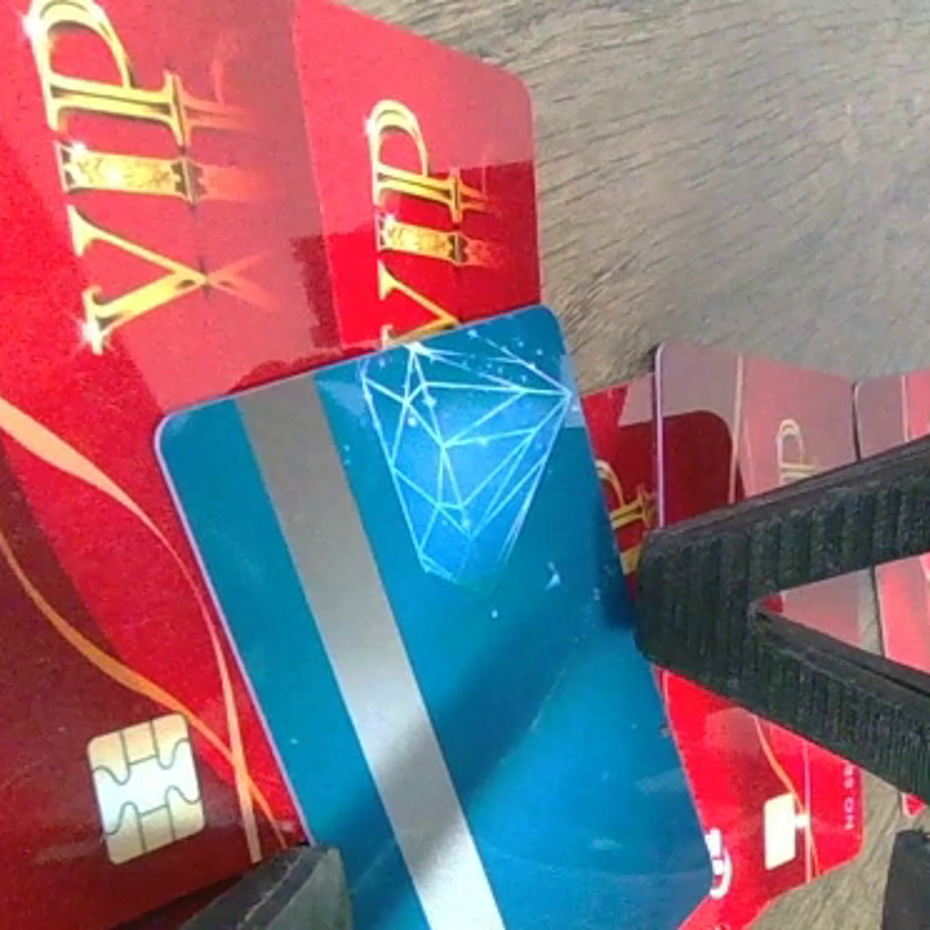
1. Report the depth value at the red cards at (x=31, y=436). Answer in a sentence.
The distance between the lens and the red cards at (x=31, y=436) is 0.077 m.
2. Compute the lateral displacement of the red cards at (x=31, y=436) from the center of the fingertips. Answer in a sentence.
Lining my fingers up with the red cards at (x=31, y=436) takes a sideways move of 0.047 m to the left.
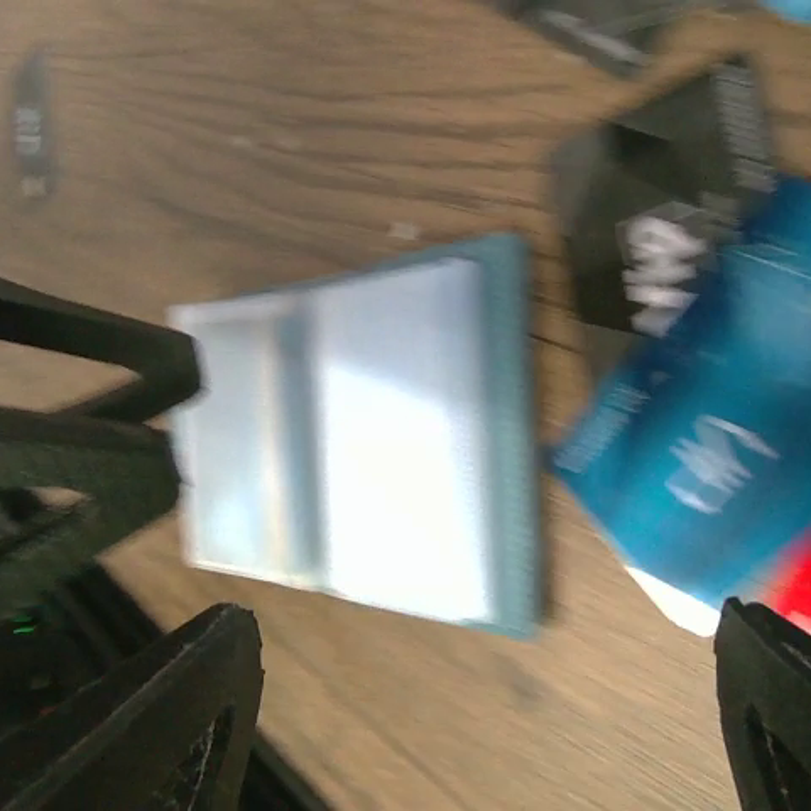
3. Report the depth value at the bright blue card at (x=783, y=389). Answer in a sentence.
The distance between the lens and the bright blue card at (x=783, y=389) is 0.133 m.
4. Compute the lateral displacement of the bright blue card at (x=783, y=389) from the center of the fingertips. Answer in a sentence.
Lining my fingers up with the bright blue card at (x=783, y=389) takes a sideways move of 0.060 m to the right.
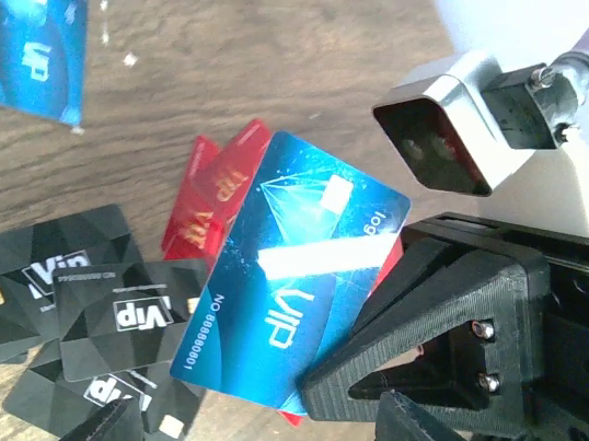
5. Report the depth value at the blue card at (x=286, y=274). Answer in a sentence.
The distance between the lens and the blue card at (x=286, y=274) is 0.137 m.
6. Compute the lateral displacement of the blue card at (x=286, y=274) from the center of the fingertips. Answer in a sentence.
Lining my fingers up with the blue card at (x=286, y=274) takes a sideways move of 0.009 m to the right.
